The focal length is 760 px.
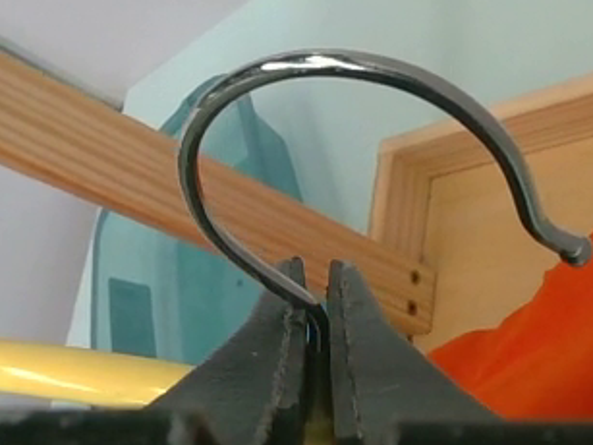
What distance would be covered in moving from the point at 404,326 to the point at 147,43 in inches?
25.91

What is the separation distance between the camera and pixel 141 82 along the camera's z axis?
1103 millimetres

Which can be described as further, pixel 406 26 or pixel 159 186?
pixel 406 26

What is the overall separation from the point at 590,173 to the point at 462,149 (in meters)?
0.093

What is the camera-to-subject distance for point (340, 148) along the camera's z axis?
694 mm

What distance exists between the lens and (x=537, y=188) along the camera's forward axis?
0.501 meters

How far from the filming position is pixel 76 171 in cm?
36.4

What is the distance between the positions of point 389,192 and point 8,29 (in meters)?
0.698

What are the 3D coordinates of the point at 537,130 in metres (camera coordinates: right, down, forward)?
(0.160, -0.061, 0.490)

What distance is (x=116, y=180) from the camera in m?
0.378

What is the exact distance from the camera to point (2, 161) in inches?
13.68

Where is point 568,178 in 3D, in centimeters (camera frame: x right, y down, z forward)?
(17.9, -2.9, 48.7)

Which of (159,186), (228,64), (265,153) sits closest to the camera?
(159,186)

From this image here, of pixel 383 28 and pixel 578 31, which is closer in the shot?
pixel 578 31

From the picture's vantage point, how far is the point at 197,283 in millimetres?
783

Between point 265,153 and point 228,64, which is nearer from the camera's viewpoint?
point 265,153

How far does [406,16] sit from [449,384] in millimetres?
651

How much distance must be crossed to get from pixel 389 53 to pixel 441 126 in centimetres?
19.0

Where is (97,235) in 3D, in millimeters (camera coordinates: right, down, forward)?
(-208, 12, 805)

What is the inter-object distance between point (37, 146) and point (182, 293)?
0.457 metres

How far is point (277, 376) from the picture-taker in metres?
0.089

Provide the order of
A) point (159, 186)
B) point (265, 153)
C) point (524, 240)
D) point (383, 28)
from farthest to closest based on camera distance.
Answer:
point (383, 28), point (265, 153), point (524, 240), point (159, 186)

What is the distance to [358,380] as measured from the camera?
0.286ft
